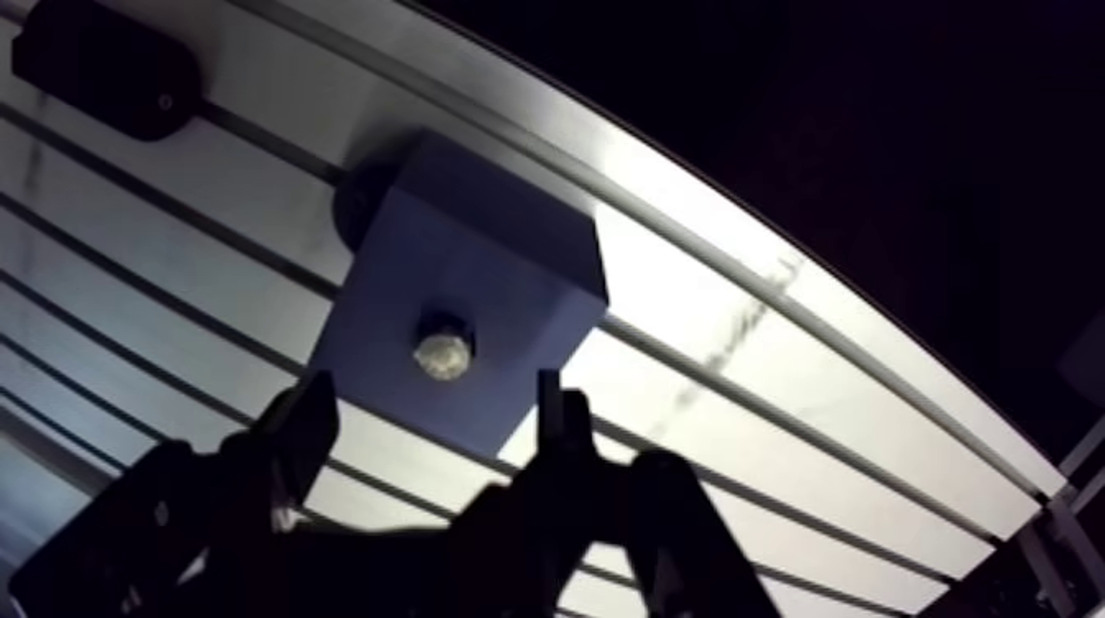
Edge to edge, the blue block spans 7.2 centimeters.
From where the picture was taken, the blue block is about 18.1 centimeters away.
